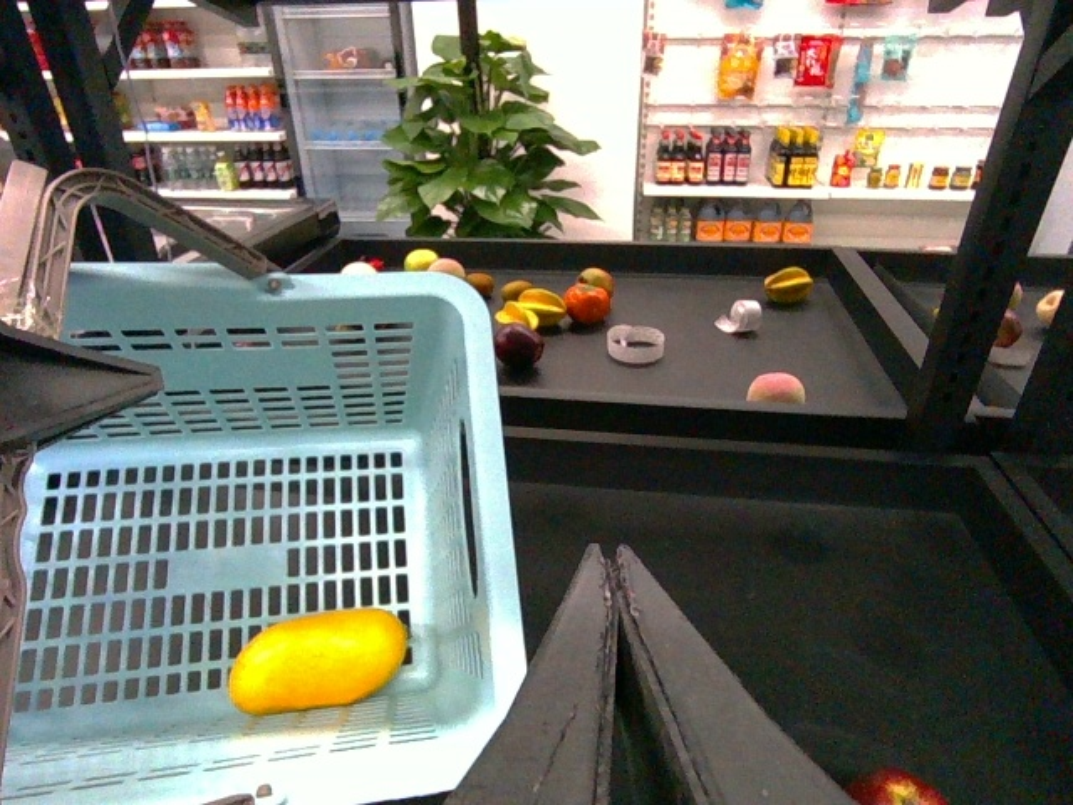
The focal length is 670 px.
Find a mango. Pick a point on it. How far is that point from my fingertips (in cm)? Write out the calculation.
Where the fingertips would meet: pixel (589, 560), depth ~ 10.0 cm
Mango: pixel (319, 661), depth ~ 44.8 cm
Ahead = object depth - fingertip depth = 44.8 - 10.0 = 34.8 cm
Right of the fingertips ~ -15.5 cm
Down from the fingertips ~ 14.7 cm
Total distance = sqrt(ahead**2 + right**2 + down**2) = sqrt(34.8**2 + (-15.5)**2 + 14.7**2) = 40.8 cm
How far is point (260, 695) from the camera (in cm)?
44.2
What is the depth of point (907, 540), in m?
0.743
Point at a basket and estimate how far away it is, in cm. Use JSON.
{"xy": [253, 436], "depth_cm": 53.7}
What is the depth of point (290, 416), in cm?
51.9
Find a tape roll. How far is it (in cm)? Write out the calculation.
Pixel: (636, 342)
Opposite edges: (606, 345), (664, 345)
Span in the image = 664 - 606 = 58 px
True span ~ 10.1 cm
Depth = focal length * true span / span in the image = 670 * 10.1 / 58 = 116.7 cm
